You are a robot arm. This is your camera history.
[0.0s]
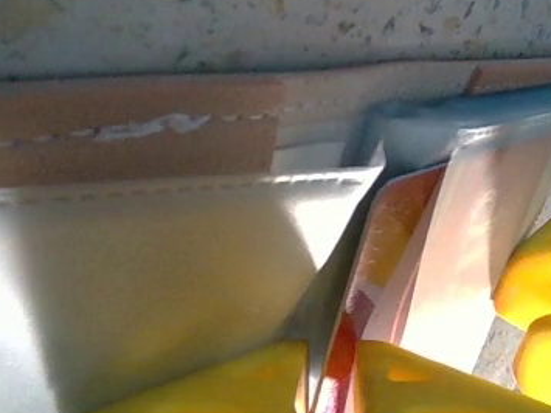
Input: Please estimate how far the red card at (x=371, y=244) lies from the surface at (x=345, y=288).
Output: 9 millimetres
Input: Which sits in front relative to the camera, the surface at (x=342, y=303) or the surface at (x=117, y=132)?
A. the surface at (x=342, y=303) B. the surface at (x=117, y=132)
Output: B. the surface at (x=117, y=132)
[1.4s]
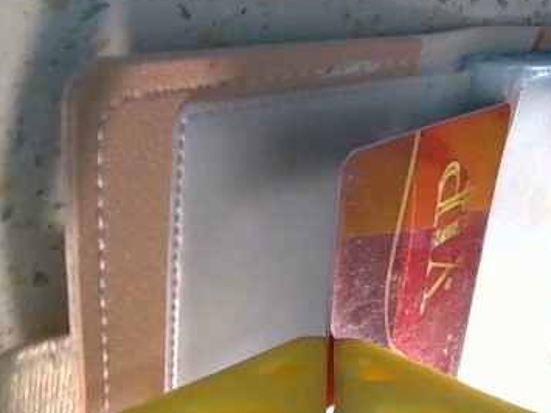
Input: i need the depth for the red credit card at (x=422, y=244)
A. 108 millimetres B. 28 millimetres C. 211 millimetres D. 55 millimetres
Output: A. 108 millimetres
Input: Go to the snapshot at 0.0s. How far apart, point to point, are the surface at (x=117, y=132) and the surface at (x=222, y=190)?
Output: 15 millimetres
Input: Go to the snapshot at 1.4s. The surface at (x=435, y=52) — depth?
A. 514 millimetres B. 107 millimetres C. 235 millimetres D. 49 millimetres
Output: B. 107 millimetres
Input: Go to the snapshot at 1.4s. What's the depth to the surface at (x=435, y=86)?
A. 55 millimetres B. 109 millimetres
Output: B. 109 millimetres
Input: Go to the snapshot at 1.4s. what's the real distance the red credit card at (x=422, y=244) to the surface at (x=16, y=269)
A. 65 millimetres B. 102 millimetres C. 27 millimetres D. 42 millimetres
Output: A. 65 millimetres
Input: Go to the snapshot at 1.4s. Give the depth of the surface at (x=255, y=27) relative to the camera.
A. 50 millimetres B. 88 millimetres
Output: B. 88 millimetres
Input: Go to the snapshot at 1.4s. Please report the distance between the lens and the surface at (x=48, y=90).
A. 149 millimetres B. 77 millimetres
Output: B. 77 millimetres
